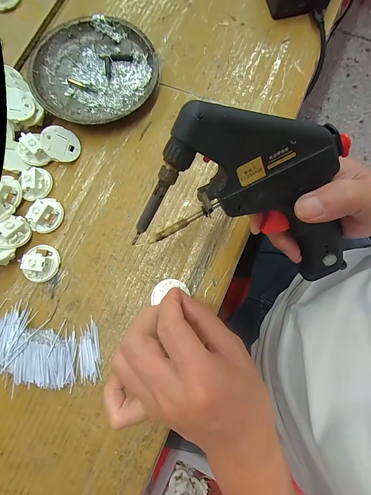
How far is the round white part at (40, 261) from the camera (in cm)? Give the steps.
Edge pixels: (20, 264), (60, 263)
Physical size ≈ 4.1 cm
Apparent size = √((60 − 20)² + (264 − 263)²) = 40 px
Focal length ≈ 230 px
Depth = focal length × physical size / apparent size = 230 × 4.1 / 40 = 23.6 cm
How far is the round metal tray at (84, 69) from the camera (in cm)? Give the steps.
Edge pixels: (26, 69), (158, 69)
Physical size ≈ 15.6 cm
Apparent size = 158 − 26 = 132 px
Depth = focal length × physical size / apparent size = 230 × 15.6 / 132 = 27.2 cm
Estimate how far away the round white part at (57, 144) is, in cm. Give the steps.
Edge pixels: (40, 144), (80, 144)
Physical size ≈ 4.5 cm
Apparent size = 80 − 40 = 40 px
Depth = focal length × physical size / apparent size = 230 × 4.5 / 40 = 25.9 cm
